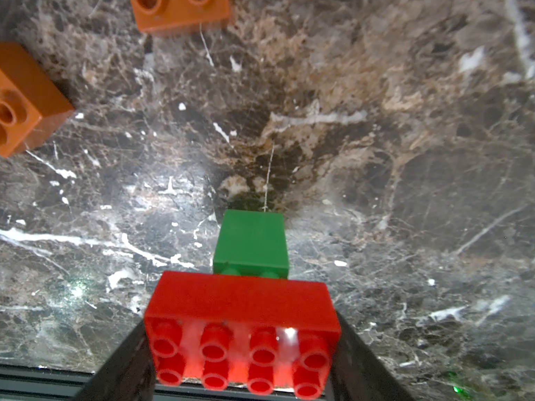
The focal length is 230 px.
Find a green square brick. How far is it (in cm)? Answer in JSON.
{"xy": [250, 252], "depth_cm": 10.2}
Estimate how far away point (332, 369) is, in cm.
8.1
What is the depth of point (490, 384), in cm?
18.2
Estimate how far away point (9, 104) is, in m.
0.09
